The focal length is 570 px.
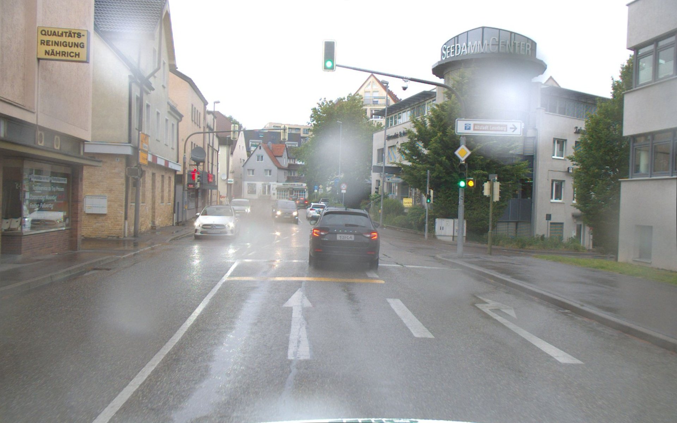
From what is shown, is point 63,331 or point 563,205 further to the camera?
point 563,205

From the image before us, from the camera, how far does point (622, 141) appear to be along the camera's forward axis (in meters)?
24.5

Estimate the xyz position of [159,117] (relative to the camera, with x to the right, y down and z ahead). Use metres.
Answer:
(-9.39, -4.41, 29.04)

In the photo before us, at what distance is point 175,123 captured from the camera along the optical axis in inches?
1319

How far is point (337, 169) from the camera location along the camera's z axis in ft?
231

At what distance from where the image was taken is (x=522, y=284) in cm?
1190

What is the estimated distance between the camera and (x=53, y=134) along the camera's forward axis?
48.6 ft

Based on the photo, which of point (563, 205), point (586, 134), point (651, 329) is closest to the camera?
point (651, 329)

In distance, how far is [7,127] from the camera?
1218cm

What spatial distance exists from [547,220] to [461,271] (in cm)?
3239

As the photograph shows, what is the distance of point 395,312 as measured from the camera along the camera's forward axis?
8.46 m

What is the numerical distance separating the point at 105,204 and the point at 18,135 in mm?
10146

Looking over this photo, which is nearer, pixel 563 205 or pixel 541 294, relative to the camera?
pixel 541 294

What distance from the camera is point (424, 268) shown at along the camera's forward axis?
50.7 ft

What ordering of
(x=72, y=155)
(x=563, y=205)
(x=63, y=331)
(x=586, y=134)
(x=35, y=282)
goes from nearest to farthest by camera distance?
(x=63, y=331)
(x=35, y=282)
(x=72, y=155)
(x=586, y=134)
(x=563, y=205)

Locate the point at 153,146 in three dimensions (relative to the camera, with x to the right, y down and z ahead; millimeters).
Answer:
(-9182, -2831, 27405)

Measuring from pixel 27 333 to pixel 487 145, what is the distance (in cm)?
3324

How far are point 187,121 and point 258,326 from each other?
118ft

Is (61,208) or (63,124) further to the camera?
(61,208)

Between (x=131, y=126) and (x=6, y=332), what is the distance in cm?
1712

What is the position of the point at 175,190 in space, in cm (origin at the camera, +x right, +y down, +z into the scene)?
(-1020, -102, 3447)

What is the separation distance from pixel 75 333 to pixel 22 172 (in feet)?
35.9

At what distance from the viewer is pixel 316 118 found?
69.8 metres
